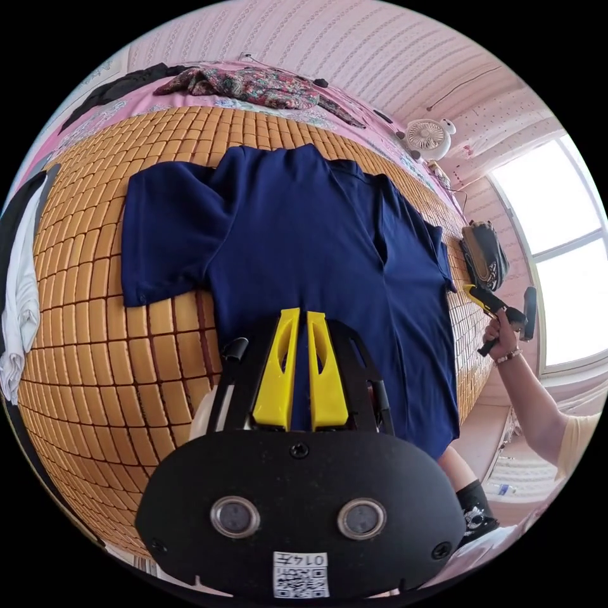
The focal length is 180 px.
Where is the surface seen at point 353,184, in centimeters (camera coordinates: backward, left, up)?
(-26.0, -8.1, 21.7)

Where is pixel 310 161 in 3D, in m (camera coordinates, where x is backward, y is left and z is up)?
(-0.222, -0.004, 0.231)

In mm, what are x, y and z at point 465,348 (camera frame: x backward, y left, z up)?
(-378, -450, -112)

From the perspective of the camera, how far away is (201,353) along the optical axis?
0.133 m

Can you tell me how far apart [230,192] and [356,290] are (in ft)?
0.605

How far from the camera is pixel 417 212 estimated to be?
1.059 feet

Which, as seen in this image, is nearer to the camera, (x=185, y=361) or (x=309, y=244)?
(x=185, y=361)

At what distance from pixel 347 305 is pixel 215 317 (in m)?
0.141

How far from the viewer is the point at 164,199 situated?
0.121 m

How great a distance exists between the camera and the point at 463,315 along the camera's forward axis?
1.299 ft

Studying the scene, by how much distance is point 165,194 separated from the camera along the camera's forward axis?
4.75 inches

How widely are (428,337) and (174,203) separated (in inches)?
15.94

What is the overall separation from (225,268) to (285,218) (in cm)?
9.2

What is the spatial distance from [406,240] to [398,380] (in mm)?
259

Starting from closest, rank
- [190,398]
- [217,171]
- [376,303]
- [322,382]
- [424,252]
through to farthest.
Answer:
[322,382] < [190,398] < [217,171] < [376,303] < [424,252]

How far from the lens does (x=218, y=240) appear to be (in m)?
0.147

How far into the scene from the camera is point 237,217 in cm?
15.7

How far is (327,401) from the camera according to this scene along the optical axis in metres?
0.066

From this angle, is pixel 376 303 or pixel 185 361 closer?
pixel 185 361

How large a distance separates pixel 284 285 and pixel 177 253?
105mm

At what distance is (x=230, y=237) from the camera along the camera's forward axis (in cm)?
15.2

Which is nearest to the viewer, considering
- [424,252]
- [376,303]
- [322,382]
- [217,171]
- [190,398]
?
[322,382]
